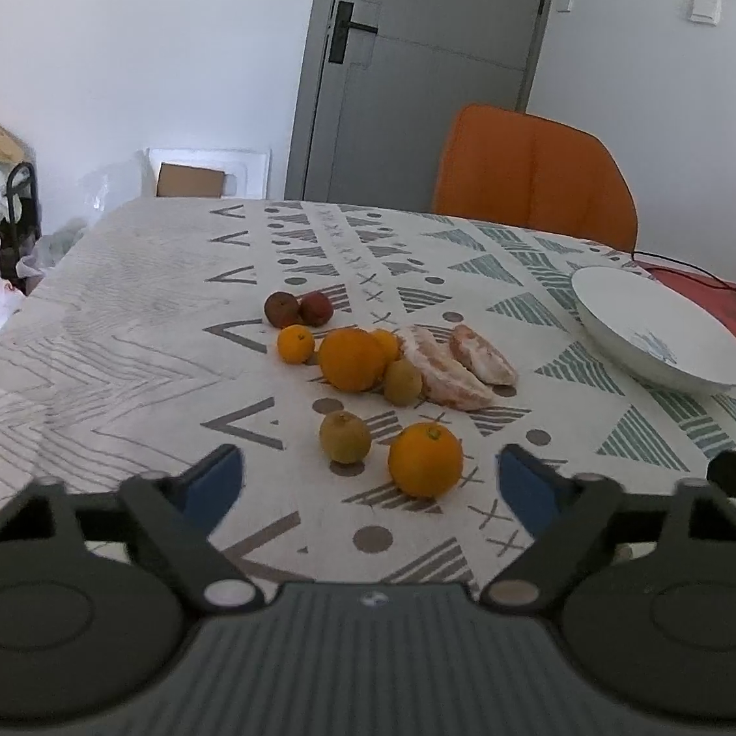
<question>How wide does the hand have to open to take the kiwi? A rough figure will do.</question>
<answer>1 inch</answer>
<question>Judging from the image, how far is the orange chair at (534, 176) from the kiwi at (344, 436)? A rough figure will do.</question>
<answer>33 inches</answer>
<question>Distance of the kiwi from the lens? A rough figure will do.</question>
<answer>10 inches</answer>
